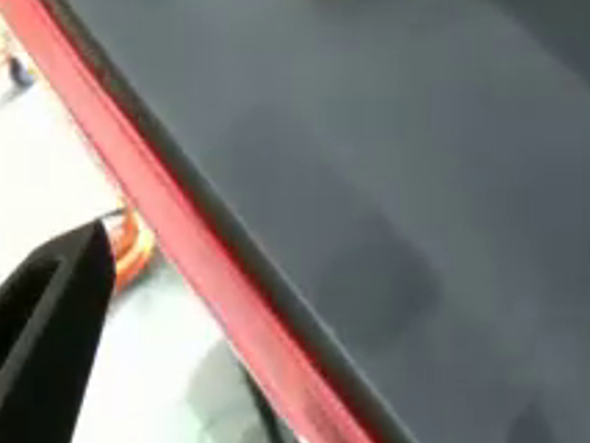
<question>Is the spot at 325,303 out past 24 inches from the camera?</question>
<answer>no</answer>
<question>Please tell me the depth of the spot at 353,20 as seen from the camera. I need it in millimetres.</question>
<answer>396 millimetres</answer>
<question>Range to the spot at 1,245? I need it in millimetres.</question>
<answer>1643 millimetres</answer>
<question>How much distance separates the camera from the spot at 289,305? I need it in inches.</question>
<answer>13.1 inches</answer>
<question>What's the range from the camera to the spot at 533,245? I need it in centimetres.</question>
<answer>32.1 centimetres</answer>
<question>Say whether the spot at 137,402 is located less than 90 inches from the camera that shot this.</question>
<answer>yes</answer>
